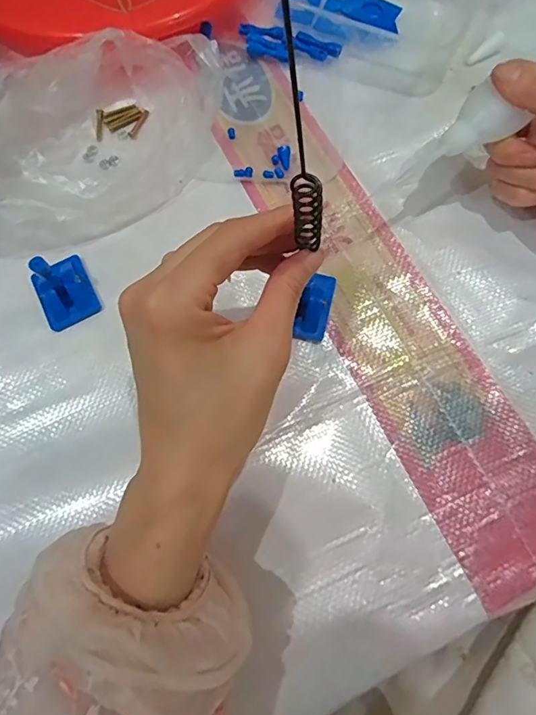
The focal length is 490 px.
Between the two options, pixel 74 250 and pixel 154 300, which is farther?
pixel 74 250

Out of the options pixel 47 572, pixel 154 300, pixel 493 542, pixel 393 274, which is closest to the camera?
pixel 154 300

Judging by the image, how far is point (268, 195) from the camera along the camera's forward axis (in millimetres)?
334

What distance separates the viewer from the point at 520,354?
0.31m

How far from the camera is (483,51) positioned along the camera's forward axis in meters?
0.36

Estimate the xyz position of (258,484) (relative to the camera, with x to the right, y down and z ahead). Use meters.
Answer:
(-0.006, 0.069, 0.288)

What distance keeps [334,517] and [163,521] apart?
0.366ft

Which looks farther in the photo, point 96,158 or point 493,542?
point 96,158

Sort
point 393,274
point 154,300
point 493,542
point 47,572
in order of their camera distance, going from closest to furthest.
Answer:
point 154,300, point 47,572, point 493,542, point 393,274

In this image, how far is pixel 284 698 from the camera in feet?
0.87

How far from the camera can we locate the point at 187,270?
19.3cm

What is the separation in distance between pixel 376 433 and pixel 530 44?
0.34 m

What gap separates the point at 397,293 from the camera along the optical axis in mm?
315

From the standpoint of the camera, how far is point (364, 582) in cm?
27.9

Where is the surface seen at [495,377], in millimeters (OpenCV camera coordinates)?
(137, 10, 304)

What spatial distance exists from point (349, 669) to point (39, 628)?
0.15 metres

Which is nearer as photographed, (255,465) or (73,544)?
(73,544)

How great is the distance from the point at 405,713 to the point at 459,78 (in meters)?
0.47

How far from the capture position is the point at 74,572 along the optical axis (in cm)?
21.5

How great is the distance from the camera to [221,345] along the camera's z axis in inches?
8.13

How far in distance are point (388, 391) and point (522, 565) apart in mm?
111

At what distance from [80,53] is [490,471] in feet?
1.26

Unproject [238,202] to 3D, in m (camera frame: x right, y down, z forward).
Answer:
(-0.021, -0.111, 0.335)
